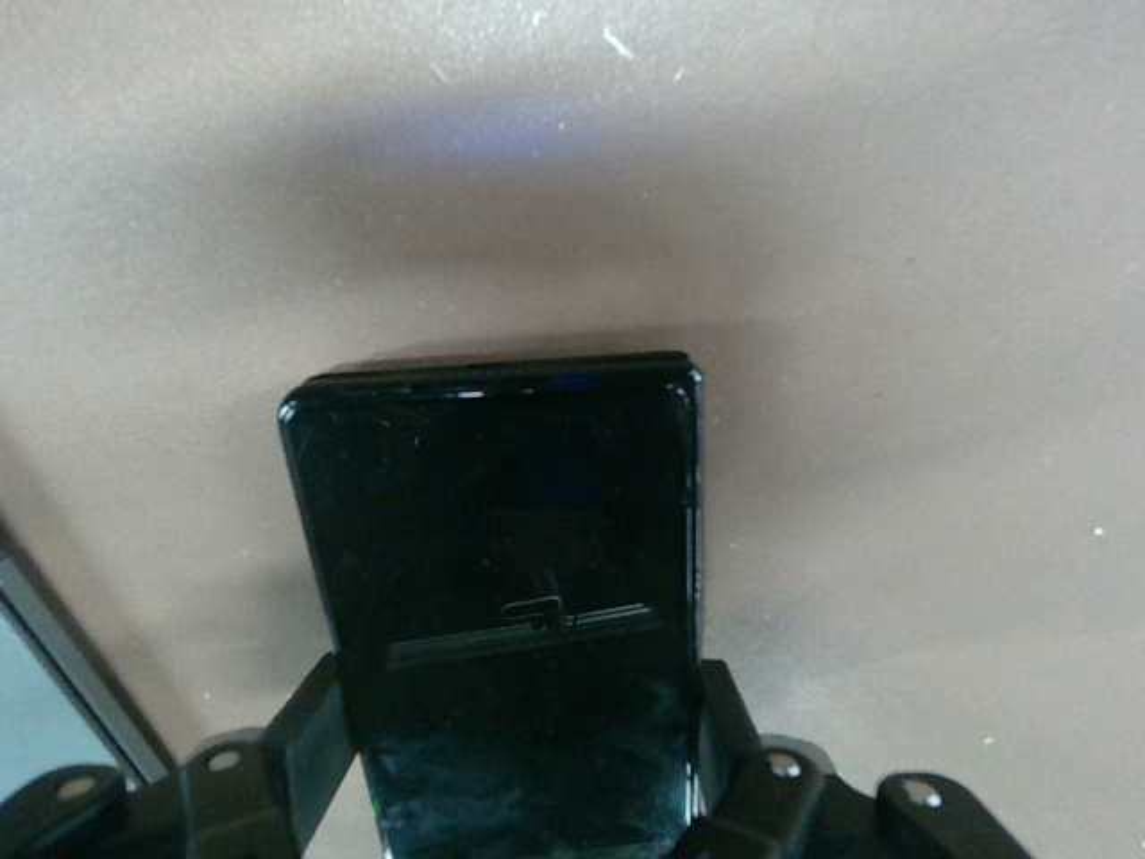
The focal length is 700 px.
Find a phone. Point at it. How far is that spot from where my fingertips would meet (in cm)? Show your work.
Where the fingertips would meet: at (531, 684), depth: about 16.4 cm
Phone: at (503, 510), depth: about 12.1 cm
Forward = object depth - fingertip depth = 12.1 - 16.4 = -4.3 cm
Right of the fingertips: about -0.2 cm
Down from the fingertips: about -4.6 cm
Distance = sqrt(forward^2 + right^2 + down^2) = sqrt((-4.3)^2 + (-0.2)^2 + (-4.6)^2) = 6.3 cm
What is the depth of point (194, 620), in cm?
15.3
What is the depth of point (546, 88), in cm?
10.9
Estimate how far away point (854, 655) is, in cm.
15.8
